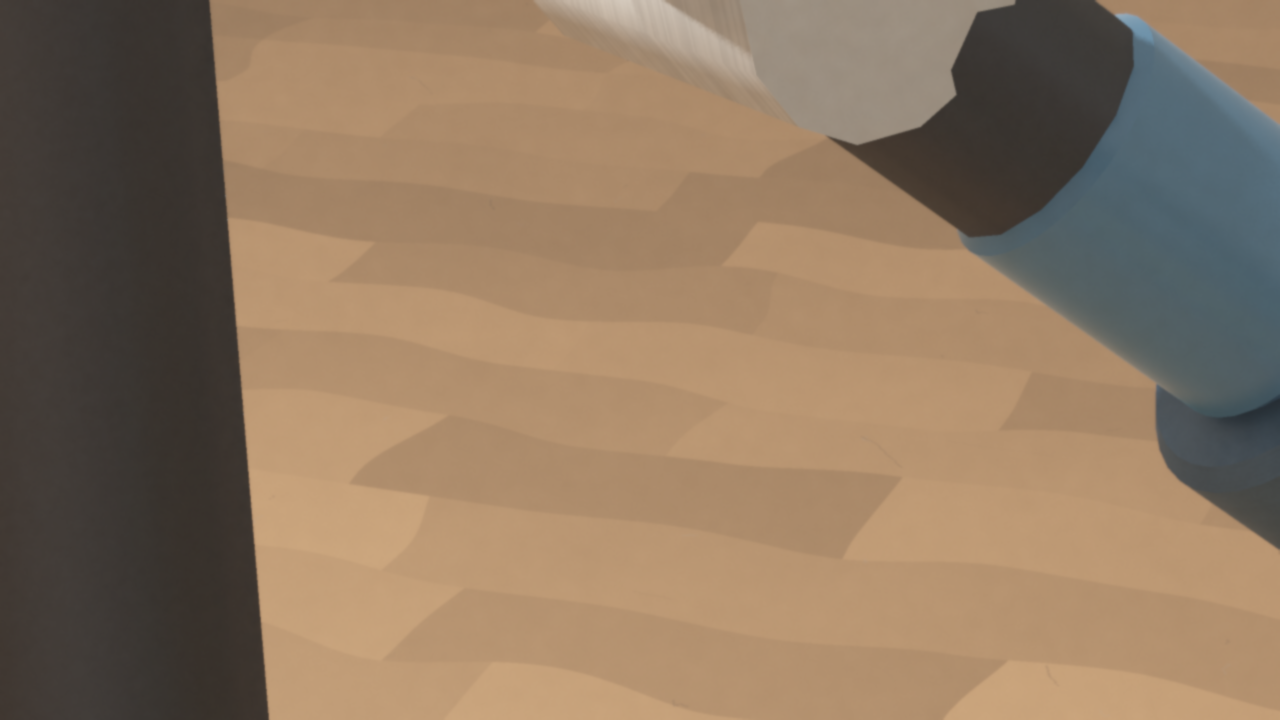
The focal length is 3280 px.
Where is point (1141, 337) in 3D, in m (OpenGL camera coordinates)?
(0.096, 0.004, -0.628)

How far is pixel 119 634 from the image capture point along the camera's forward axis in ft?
1.37

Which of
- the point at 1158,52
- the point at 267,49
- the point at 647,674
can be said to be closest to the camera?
the point at 1158,52

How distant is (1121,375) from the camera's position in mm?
1173

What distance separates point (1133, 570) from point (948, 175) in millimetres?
445

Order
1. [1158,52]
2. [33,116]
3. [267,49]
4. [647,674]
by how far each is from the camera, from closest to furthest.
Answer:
[33,116] < [1158,52] < [647,674] < [267,49]

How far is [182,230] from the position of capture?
405 mm

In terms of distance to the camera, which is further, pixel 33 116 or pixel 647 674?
pixel 647 674

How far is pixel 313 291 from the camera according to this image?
1267 millimetres

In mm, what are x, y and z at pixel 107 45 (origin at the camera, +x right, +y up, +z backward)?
(-63, 37, -389)

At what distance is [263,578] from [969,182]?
0.48 meters

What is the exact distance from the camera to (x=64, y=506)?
408 mm

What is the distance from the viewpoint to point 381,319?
1239mm

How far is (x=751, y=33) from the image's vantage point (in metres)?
0.56

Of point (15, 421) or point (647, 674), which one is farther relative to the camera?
point (647, 674)

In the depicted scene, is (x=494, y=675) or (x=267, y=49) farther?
(x=267, y=49)

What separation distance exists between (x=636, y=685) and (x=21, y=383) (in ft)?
1.90

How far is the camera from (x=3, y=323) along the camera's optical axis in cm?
39.8

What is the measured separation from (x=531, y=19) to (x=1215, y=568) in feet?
2.14

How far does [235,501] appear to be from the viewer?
1.403 feet

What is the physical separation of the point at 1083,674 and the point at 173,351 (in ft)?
1.96

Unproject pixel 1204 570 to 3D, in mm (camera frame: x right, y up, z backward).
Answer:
(177, -66, -1029)
